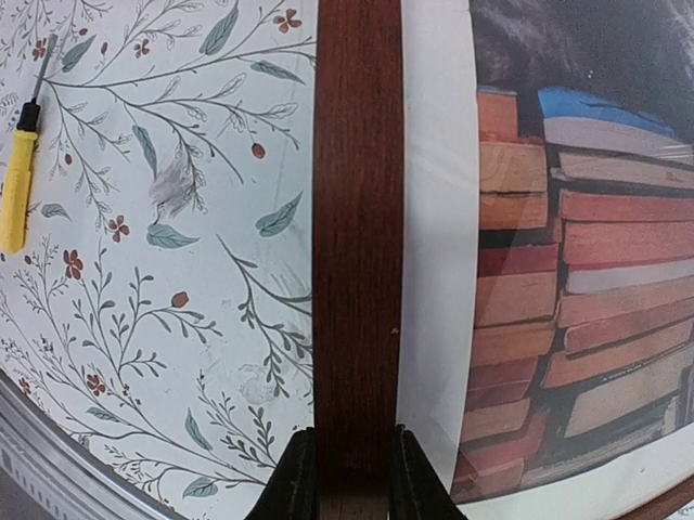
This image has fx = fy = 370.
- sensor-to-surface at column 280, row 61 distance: 15.8 cm.
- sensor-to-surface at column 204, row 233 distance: 17.0 cm.
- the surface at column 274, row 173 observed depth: 16.4 cm.
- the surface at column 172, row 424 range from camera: 18.4 cm.
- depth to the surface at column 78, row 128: 17.2 cm.
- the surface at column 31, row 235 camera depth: 18.3 cm.
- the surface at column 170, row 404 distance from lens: 18.3 cm.
